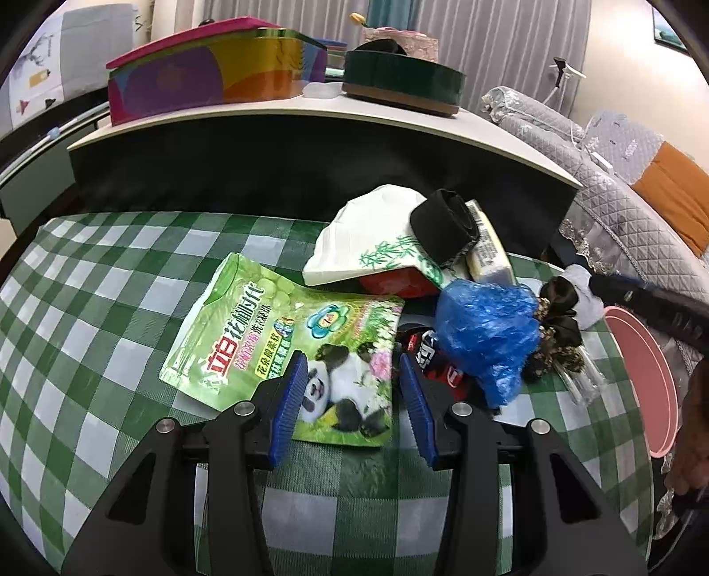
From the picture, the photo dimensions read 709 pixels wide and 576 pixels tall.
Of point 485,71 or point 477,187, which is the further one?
point 485,71

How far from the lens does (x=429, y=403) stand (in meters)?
0.082

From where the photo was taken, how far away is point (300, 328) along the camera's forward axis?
15.4cm

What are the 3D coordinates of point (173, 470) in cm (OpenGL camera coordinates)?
(-4.9, -4.9, -4.9)

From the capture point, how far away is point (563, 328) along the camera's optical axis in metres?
0.135

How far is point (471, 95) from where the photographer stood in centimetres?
152.7

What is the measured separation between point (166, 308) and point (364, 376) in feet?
0.448

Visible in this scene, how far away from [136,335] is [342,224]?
16.2 cm

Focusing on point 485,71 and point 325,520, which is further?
point 485,71

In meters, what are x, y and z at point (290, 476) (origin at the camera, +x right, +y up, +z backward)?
(-0.029, -0.085, -0.100)

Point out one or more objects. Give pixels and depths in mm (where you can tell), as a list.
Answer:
- pale yellow carton [485,252]: 162 mm
- crumpled blue plastic bag [487,327]: 106 mm
- red-and-black wrapper [437,355]: 128 mm
- flat green detergent pouch [283,337]: 149 mm
- rolled black band [445,231]
- multicoloured box [208,84]: 171 mm

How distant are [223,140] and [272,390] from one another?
0.199 m

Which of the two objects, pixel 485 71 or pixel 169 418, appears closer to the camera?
pixel 169 418

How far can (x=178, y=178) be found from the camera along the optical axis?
0.204 metres

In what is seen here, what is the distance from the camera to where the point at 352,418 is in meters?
0.114

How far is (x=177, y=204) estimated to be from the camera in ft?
0.736

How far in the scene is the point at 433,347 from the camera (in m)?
0.129

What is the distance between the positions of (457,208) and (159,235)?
246 mm
